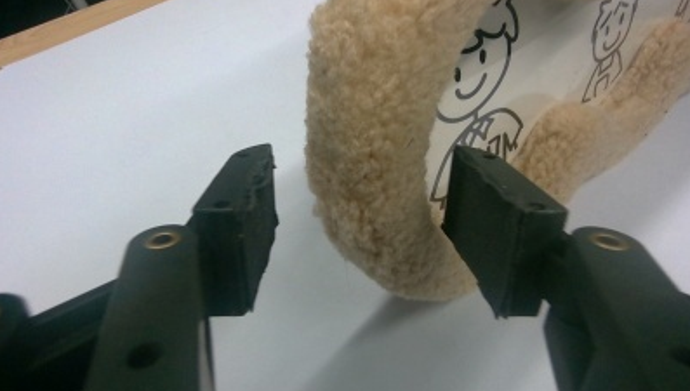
Could you figure out which of the white table near 99,129 and the fluffy tan cushion near 378,129 is farther away?
=> Looks like the white table.
Tell me whether pixel 470,327 is closer to the camera than pixel 183,98. Yes or no?
=> Yes
For my depth test, please say which of pixel 454,117 and pixel 284,73 is the farther object.
=> Pixel 284,73.
